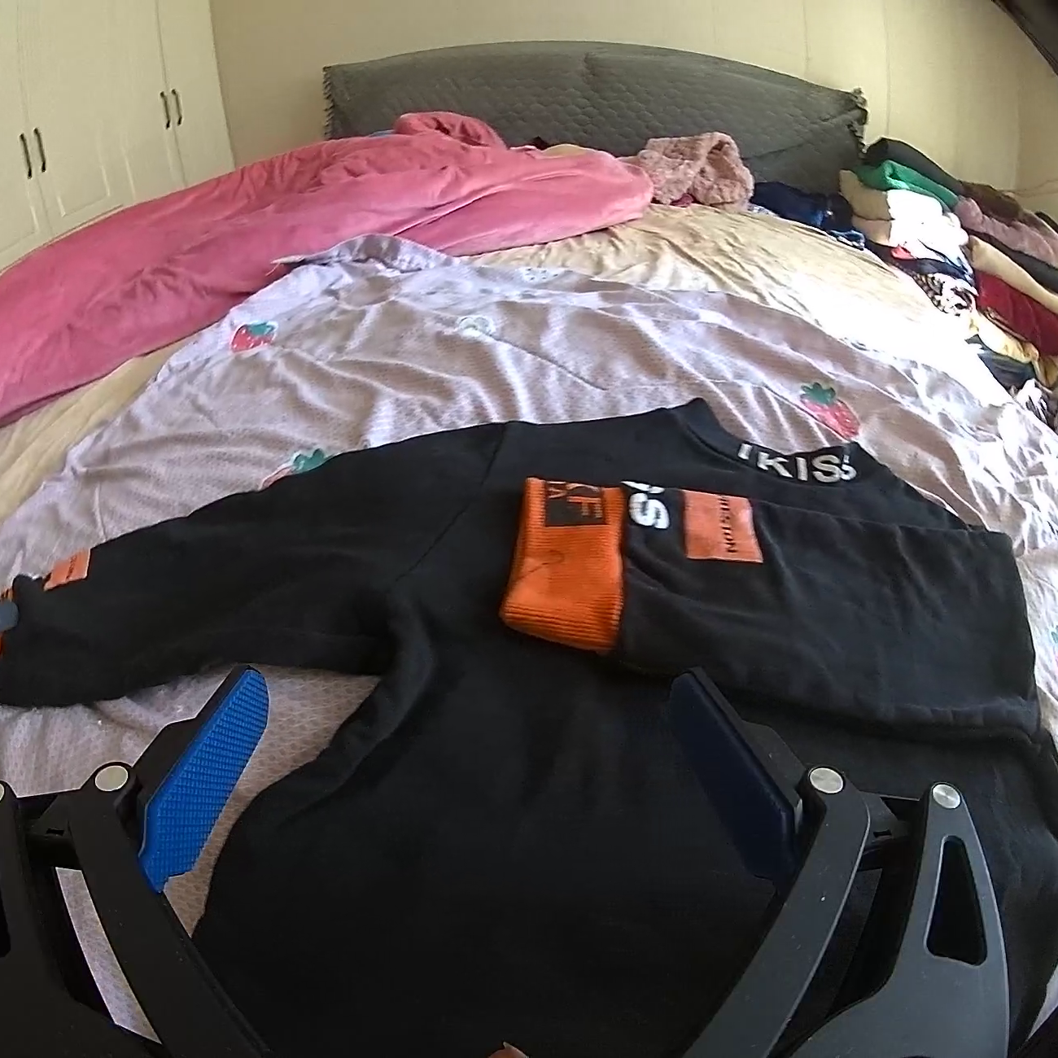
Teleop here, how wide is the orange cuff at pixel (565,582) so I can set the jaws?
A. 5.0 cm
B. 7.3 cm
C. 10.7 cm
A.
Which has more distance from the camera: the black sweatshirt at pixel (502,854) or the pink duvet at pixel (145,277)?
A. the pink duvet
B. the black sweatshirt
A.
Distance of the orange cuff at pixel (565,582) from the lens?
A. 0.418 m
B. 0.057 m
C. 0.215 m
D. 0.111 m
C.
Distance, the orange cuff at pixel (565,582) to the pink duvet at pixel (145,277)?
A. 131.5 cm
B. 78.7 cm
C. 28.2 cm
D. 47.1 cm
B.
